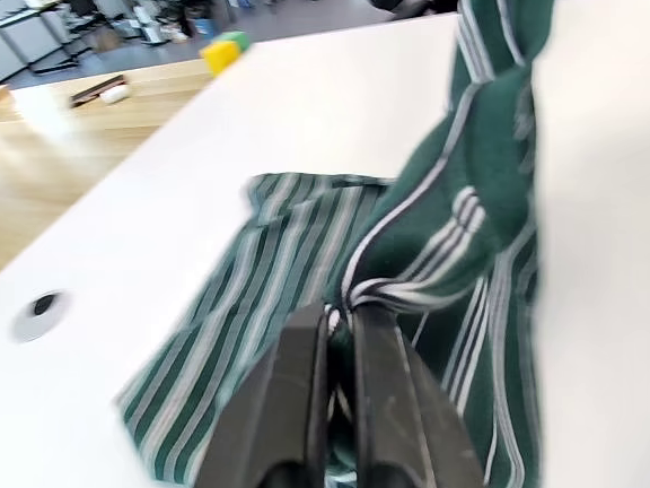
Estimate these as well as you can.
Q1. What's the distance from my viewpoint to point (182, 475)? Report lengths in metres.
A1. 0.184 m

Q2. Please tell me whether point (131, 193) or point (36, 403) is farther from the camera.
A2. point (131, 193)

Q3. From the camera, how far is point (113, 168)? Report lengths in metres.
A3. 0.514 m

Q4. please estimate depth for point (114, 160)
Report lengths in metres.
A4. 0.529 m

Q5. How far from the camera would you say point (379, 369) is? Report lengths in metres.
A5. 0.064 m

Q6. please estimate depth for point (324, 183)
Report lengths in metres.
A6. 0.325 m

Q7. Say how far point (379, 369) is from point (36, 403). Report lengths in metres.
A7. 0.306 m

